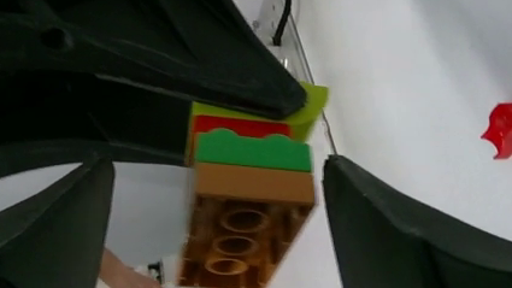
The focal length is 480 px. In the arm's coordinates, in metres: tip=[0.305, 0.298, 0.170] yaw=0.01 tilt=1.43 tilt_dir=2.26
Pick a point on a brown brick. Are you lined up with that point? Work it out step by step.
Brown brick: at (245, 221)
Going straight down, the gripper lands at: (217, 162)
Offset right in the image ≈ 0.024 m
Offset up in the image ≈ -0.013 m
Image right, in the arm's axes = (cos(yaw), sin(yaw)) = (cos(0.01), sin(0.01)) = (1.000, 0.010)
Image up, in the arm's axes = (-sin(yaw), cos(yaw)) = (-0.010, 1.000)
Move = offset right × image right + offset up × image up = 0.024 × (1.000, 0.010) + (-0.013) × (-0.010, 1.000) = (0.024, -0.013) m
Target = tip + move = (0.305, 0.298) + (0.024, -0.013) = (0.329, 0.285) m
Length of the move = √(0.024² + (-0.013)²) = 0.027 m
Lined up (within 0.02 m)? 0.027 ≥ 0.02, so no
